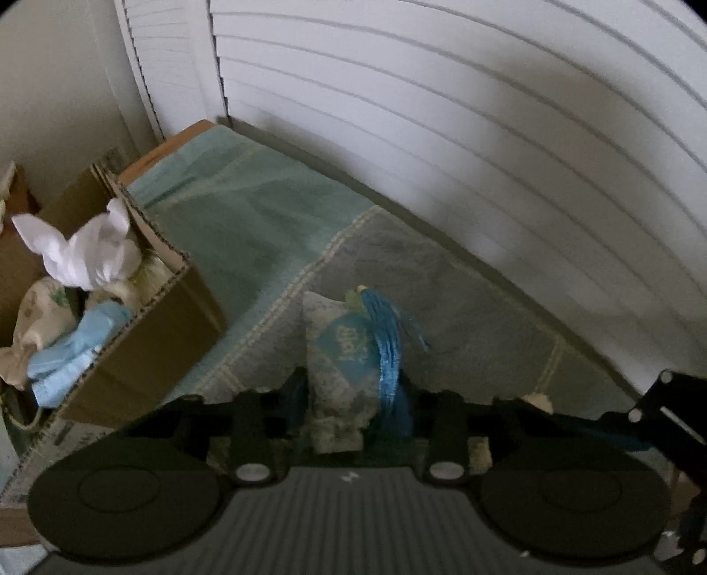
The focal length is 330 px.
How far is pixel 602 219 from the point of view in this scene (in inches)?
5.12

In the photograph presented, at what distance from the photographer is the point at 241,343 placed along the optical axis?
0.569 feet

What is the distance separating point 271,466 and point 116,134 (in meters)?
0.871

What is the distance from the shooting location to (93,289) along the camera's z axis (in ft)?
0.479

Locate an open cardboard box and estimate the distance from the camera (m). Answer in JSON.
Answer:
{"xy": [146, 350], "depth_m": 0.121}

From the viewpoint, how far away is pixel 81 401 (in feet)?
0.315

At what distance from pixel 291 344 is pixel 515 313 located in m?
0.138

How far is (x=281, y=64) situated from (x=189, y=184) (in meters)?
0.121

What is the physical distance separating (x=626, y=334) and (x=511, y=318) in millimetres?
85

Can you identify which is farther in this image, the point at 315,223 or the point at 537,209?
the point at 315,223

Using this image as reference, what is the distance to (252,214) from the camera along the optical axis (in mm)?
214

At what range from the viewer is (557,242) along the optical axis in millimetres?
162

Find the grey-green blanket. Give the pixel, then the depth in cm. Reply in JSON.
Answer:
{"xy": [464, 309], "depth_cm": 18.6}

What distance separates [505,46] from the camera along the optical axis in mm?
106

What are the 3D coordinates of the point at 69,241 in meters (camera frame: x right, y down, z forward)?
(-0.159, -0.033, 0.135)

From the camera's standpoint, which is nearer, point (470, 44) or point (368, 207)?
point (470, 44)

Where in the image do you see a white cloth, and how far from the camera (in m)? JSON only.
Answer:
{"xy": [89, 256], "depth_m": 0.139}

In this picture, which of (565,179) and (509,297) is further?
(509,297)

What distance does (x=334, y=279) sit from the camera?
190mm

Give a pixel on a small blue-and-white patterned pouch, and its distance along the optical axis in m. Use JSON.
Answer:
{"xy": [340, 345], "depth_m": 0.134}

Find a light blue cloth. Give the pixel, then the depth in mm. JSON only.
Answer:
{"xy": [75, 354], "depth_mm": 115}

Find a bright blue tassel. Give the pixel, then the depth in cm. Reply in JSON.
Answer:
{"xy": [389, 336], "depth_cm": 13.4}

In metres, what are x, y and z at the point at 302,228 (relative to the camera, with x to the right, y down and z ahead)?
(-0.030, -0.045, 0.208)
